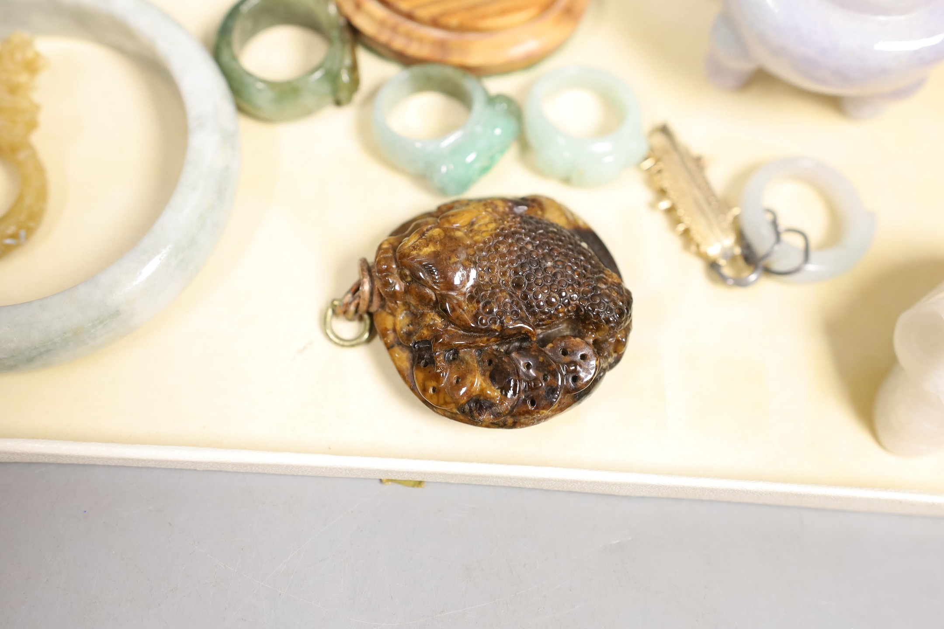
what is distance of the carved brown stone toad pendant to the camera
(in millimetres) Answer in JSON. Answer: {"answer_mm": 148}
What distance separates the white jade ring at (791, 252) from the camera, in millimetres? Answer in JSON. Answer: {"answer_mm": 170}
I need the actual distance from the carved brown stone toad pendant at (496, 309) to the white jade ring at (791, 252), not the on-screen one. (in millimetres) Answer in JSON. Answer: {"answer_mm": 64}
